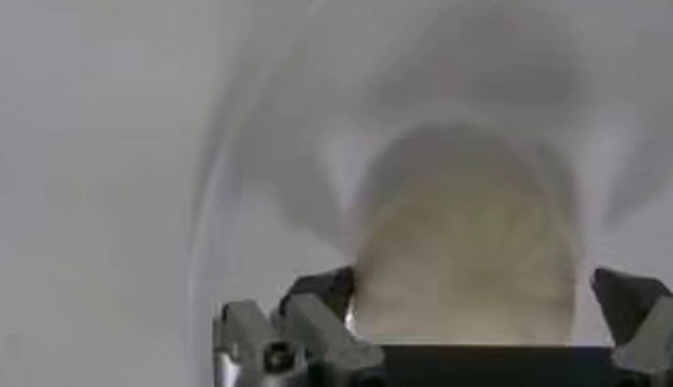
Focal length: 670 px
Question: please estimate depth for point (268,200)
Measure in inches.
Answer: Somewhere near 9.3 in.

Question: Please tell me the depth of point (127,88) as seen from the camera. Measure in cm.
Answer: 25.8 cm, roughly.

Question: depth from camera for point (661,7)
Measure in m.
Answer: I'd say 0.224 m.

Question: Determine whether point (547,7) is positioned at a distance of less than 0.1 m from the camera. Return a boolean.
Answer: false

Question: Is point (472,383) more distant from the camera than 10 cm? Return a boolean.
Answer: true

